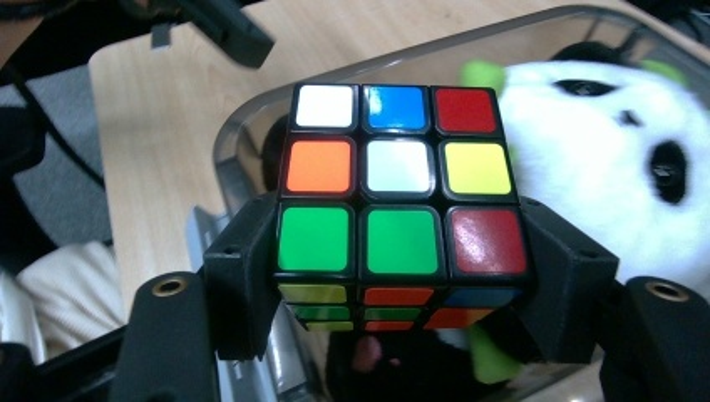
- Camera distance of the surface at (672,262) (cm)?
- I'd say 14.6 cm.
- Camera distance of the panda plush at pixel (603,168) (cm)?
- I'd say 14.4 cm.
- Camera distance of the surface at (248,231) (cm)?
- I'd say 7.4 cm.
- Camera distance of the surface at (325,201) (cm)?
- I'd say 8.4 cm.
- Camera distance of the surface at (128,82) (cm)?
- I'd say 38.2 cm.
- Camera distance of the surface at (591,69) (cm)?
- I'd say 18.5 cm.
